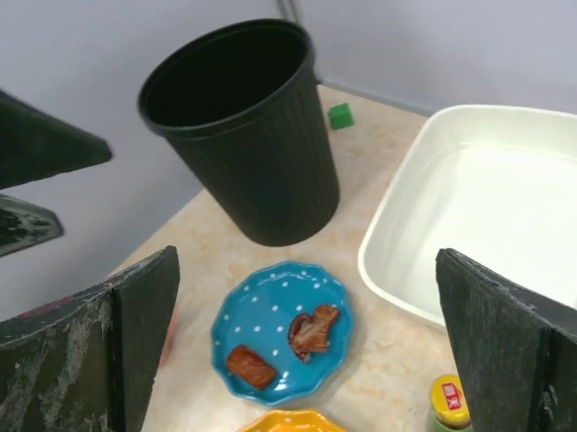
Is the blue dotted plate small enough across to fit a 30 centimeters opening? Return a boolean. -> true
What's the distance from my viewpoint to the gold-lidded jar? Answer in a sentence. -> The gold-lidded jar appears at a camera distance of 30.1 centimeters.
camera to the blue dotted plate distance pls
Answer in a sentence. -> Relative to the camera, the blue dotted plate sits at a depth of 61.5 centimeters.
